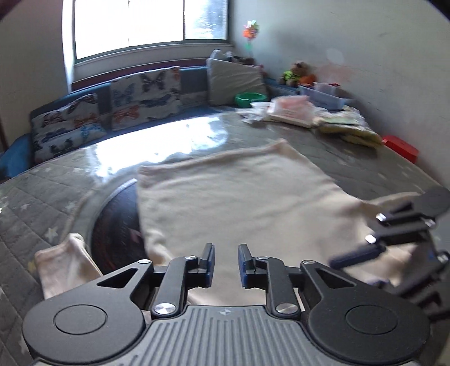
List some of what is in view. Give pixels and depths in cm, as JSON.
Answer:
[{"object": "round dark inset", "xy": [117, 225], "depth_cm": 24.3}, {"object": "cream garment", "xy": [238, 197], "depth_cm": 28.3}, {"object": "red box", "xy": [399, 147], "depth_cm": 98.0}, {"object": "table", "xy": [55, 191], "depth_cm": 29.1}]

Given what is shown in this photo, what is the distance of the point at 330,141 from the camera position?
45.1 cm

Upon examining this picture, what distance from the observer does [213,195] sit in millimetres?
286

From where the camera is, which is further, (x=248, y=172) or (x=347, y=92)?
(x=347, y=92)

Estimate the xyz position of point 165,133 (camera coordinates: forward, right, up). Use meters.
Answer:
(0.462, -0.142, 0.150)

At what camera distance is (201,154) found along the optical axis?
37.8cm

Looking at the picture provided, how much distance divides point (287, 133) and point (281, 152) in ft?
0.425

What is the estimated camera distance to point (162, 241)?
0.218m

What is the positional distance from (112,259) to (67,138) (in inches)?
58.52

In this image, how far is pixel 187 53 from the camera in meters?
2.154

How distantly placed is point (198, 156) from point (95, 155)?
0.240 meters

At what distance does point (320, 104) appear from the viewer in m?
1.449

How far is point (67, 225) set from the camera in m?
0.233

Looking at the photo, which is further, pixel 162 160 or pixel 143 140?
pixel 143 140

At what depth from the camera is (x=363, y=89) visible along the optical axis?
1292mm

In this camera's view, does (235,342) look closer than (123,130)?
Yes

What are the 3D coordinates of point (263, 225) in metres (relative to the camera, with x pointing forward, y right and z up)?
(0.242, 0.044, -0.033)

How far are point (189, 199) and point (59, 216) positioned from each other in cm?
21.0
